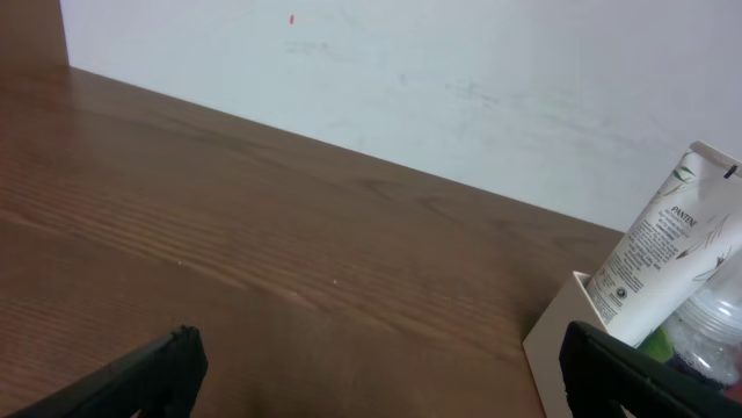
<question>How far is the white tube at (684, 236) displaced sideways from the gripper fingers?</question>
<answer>right 20 cm</answer>
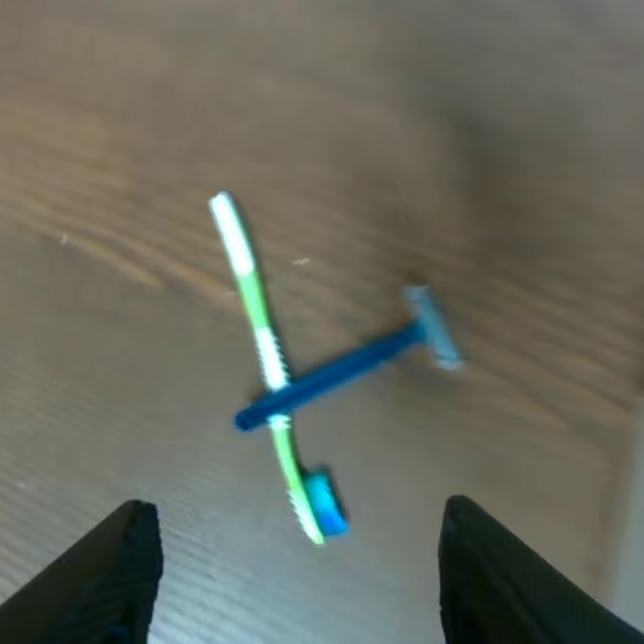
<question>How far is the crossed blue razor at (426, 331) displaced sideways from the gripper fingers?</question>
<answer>right 7 cm</answer>
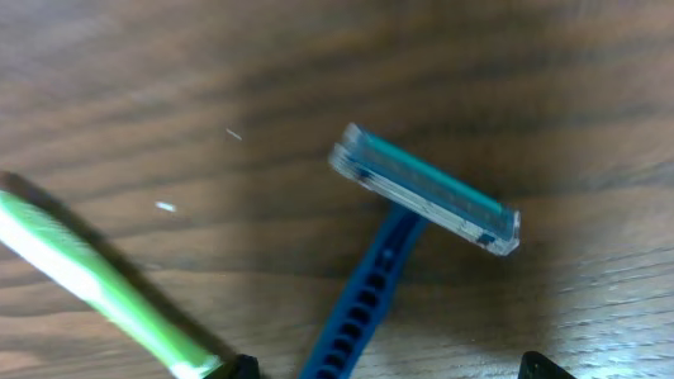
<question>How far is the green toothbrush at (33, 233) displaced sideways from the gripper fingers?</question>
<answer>left 10 cm</answer>
